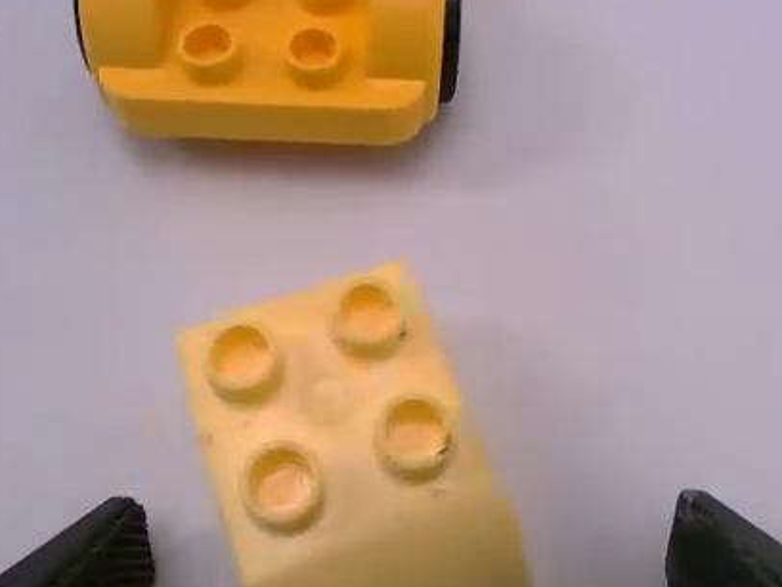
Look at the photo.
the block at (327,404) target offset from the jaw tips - 1 centimetre left; 2 centimetres up; 0 centimetres forward
